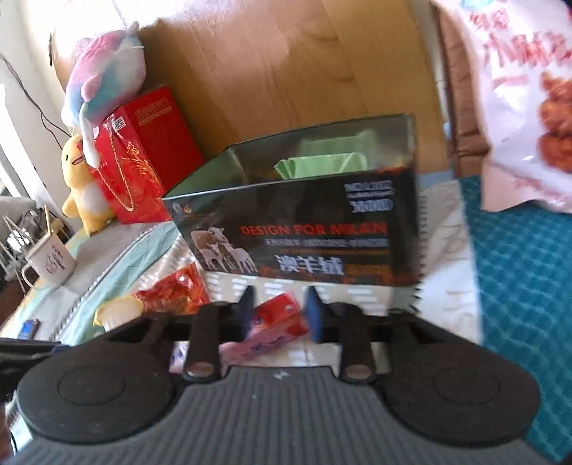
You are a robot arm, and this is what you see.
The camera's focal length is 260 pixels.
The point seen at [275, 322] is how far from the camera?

I'd say 14.8 cm.

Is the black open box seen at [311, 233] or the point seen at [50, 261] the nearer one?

Should be the black open box.

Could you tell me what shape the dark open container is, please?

It is rectangular, like an open box.

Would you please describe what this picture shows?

A black gripper is in front of a cluttered surface holding a dark open box, with a red box, soft toys and other colourful items around it.

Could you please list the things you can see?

I can see a dark open box with something green inside, a red box, soft toys, some red and pink items, and a black gripper.

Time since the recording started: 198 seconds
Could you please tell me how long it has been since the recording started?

198 seconds

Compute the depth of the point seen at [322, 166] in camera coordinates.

Its depth is about 23.7 cm.

